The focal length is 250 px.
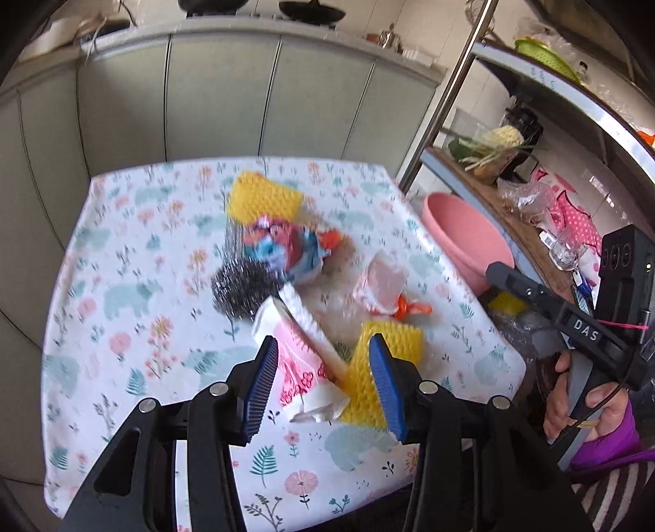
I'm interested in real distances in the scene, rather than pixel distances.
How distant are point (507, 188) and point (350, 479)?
647 millimetres

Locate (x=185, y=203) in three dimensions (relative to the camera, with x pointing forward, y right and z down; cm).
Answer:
(27.7, -17.9, -9.6)

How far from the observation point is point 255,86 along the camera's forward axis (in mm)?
702

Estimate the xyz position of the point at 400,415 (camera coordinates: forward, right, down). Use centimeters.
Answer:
(6.8, 2.3, 4.2)

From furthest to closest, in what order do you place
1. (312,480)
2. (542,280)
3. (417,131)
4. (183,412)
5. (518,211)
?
(417,131)
(518,211)
(542,280)
(312,480)
(183,412)

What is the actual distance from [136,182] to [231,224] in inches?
7.42

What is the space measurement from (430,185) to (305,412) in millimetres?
1227

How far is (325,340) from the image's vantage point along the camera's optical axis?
6.82 inches

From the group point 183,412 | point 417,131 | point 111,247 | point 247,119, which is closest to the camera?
point 183,412

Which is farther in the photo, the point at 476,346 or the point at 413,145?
the point at 413,145

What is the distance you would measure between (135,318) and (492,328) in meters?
0.398

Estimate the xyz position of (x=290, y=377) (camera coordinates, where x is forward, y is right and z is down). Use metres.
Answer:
(0.164, -0.025, 0.069)

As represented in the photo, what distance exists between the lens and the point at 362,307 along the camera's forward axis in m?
0.253

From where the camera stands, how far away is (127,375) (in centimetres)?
14.4

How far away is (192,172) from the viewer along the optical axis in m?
0.310

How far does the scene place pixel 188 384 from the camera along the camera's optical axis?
0.160 meters

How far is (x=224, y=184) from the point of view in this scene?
31.7cm

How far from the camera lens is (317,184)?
375 mm

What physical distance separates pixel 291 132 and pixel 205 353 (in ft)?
3.298

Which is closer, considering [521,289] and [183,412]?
[183,412]

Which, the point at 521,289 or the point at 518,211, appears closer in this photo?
the point at 521,289

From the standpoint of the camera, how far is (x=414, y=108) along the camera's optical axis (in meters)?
0.968

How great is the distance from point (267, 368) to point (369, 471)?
0.132 m
